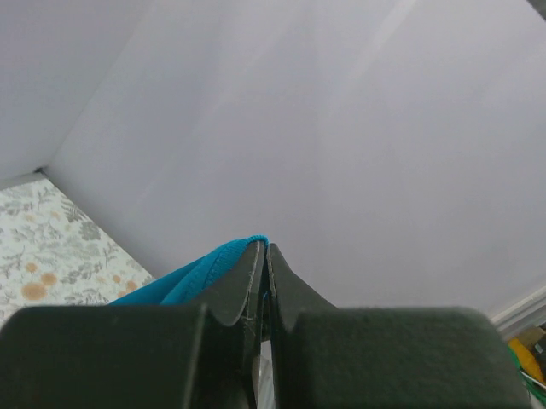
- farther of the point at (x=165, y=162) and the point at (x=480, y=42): The point at (x=165, y=162)
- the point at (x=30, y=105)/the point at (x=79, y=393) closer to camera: The point at (x=79, y=393)
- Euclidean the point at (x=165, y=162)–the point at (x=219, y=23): 32.9 cm
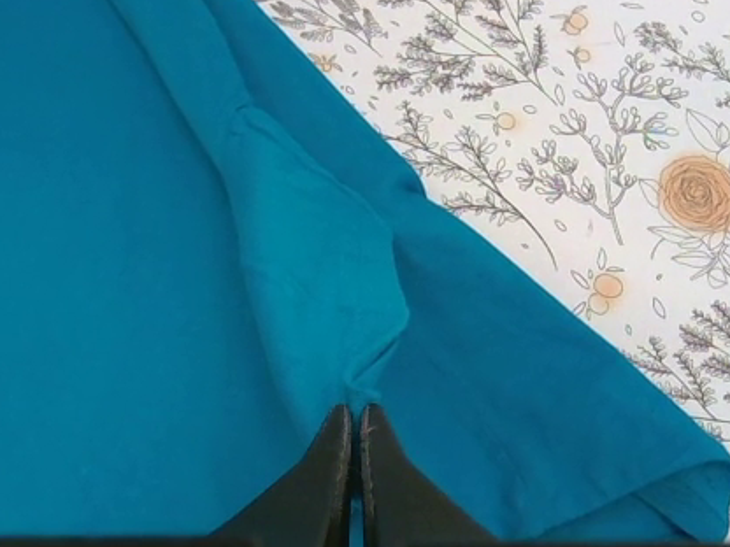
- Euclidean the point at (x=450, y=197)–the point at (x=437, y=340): 7.2 cm
